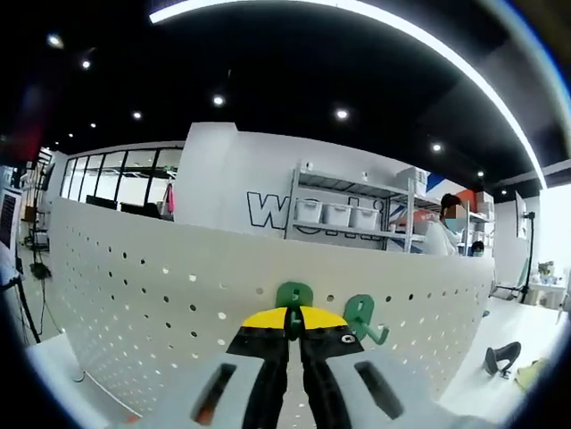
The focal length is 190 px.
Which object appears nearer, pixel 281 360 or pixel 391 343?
pixel 281 360

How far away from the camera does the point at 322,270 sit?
0.13 meters

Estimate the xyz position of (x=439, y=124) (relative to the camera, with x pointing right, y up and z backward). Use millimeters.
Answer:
(2230, 1406, -1891)

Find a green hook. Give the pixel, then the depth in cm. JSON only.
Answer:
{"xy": [293, 299], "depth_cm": 12.4}

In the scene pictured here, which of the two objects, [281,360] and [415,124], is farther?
[415,124]

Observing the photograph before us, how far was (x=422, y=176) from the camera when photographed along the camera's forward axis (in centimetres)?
222.6

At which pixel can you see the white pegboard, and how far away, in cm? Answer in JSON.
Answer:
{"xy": [135, 286], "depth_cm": 11.8}

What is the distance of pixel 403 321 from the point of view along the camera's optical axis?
0.428ft

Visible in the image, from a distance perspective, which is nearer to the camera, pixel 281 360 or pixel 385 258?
pixel 281 360

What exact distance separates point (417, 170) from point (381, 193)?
693mm

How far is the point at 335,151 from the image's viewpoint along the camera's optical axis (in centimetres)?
268.0

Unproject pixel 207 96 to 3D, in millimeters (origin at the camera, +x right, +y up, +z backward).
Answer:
(-1244, 1825, -2201)

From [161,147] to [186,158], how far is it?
1.41 metres

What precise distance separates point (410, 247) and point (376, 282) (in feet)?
7.69

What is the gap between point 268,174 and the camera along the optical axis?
2565 mm

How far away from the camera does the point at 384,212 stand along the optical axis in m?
2.66

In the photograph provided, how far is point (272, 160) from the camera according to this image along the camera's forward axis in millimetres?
2587

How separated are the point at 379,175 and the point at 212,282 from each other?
306.2 centimetres

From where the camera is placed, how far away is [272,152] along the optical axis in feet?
8.52
